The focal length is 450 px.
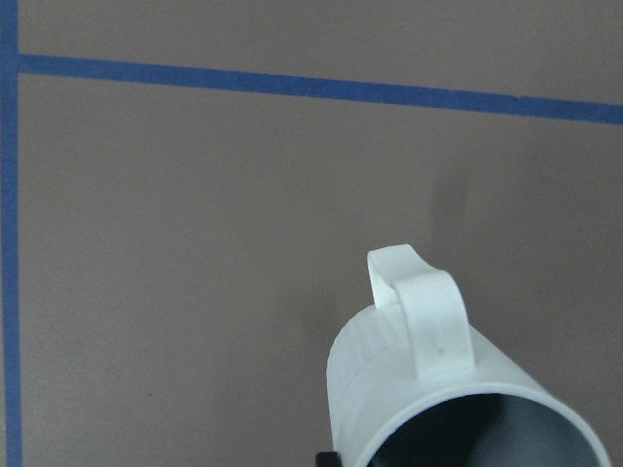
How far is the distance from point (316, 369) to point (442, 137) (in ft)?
0.479

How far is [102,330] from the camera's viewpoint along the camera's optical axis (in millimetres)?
261

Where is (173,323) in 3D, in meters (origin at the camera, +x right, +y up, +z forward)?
(-0.079, -0.050, 0.259)

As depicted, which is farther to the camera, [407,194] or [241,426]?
[241,426]

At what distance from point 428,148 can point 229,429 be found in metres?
0.198

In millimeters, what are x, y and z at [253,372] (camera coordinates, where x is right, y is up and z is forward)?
(-34, -79, 262)

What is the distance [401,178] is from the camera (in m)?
0.242

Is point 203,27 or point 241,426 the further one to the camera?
point 241,426

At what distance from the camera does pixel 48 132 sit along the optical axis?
0.799ft

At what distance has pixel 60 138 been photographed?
0.800ft

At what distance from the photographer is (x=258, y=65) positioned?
235 millimetres

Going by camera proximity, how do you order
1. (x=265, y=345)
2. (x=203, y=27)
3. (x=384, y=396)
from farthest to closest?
(x=265, y=345) → (x=203, y=27) → (x=384, y=396)

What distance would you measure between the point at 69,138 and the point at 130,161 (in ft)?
0.115

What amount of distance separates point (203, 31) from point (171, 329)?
0.163 m

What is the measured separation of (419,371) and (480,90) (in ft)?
0.512

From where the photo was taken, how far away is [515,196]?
24.1 centimetres

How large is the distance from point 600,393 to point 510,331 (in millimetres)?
65

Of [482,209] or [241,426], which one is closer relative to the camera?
[482,209]

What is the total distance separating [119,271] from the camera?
10.04 inches

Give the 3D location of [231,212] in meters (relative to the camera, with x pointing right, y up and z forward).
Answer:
(-0.044, 0.013, 0.248)

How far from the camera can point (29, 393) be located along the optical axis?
26.9 centimetres

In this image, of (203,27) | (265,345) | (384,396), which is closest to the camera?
(384,396)

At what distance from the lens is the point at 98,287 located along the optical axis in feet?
0.842
